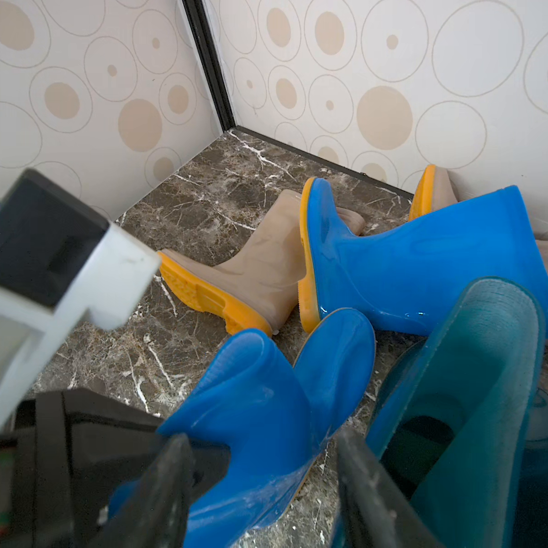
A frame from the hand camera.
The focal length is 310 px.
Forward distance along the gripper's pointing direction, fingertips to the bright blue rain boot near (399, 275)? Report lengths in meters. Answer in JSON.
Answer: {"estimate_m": 0.280}
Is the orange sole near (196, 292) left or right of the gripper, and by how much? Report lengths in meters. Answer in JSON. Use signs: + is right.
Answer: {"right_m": -0.102}
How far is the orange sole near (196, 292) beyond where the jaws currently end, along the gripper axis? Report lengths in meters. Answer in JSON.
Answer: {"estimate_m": 0.332}
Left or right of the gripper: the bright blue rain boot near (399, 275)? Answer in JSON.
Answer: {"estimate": "right"}
